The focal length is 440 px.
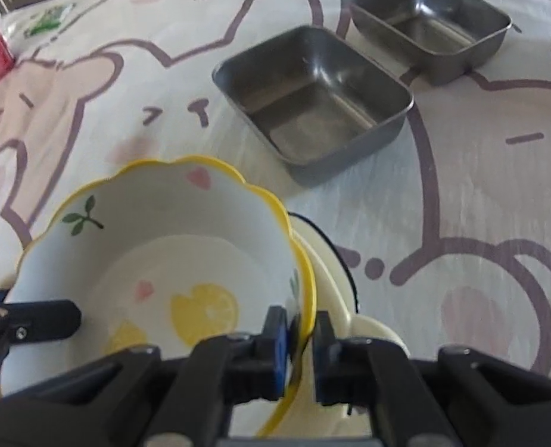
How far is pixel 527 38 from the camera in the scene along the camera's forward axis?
369 mm

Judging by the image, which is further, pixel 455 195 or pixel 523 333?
pixel 455 195

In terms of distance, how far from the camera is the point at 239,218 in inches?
6.85

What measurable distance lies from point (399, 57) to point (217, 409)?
1.188 feet

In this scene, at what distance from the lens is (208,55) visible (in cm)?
42.5

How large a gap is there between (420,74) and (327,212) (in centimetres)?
16.5

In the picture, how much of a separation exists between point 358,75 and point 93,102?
269 mm

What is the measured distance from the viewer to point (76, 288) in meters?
0.191

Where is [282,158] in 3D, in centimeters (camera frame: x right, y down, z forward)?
(0.4, -4.2, 28.4)

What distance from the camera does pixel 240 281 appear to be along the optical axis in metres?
0.177

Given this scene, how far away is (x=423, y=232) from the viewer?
27.8cm

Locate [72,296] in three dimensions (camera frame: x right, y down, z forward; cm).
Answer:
(-9.5, 3.4, 19.0)

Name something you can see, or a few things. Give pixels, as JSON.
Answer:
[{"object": "handle", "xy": [380, 333]}]

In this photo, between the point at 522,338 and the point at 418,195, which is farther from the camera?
the point at 418,195

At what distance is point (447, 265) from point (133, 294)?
186 mm

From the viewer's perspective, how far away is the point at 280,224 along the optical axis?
0.499 ft

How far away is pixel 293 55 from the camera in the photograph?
35.8cm

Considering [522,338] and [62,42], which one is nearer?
[522,338]
